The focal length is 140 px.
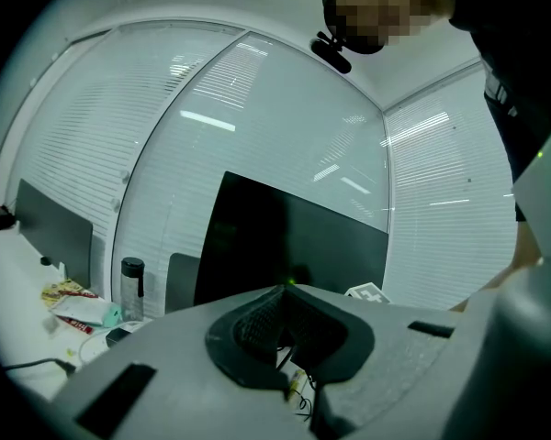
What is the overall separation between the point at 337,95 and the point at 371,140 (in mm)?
385

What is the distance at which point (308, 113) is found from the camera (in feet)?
1.92

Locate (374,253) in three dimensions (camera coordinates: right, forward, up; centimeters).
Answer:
(35.0, 42.1, -12.1)

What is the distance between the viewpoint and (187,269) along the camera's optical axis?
0.34 m

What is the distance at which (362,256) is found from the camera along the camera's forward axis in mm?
394

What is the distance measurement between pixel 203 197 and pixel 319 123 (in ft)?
2.13

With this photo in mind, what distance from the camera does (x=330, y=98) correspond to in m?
0.65

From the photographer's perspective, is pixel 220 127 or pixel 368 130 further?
pixel 368 130

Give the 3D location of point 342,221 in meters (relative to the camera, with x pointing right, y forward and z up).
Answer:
(0.189, 0.368, -0.004)

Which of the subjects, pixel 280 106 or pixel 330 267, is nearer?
pixel 330 267

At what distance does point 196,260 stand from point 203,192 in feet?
0.73

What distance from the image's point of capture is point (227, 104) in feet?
1.49

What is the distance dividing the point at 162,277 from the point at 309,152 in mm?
749

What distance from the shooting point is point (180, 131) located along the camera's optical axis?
398 millimetres

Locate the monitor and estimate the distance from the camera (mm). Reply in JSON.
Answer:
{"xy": [290, 250], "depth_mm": 302}

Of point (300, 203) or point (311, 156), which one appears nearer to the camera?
point (300, 203)

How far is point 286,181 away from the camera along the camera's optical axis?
1.744 ft

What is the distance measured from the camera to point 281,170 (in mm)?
526
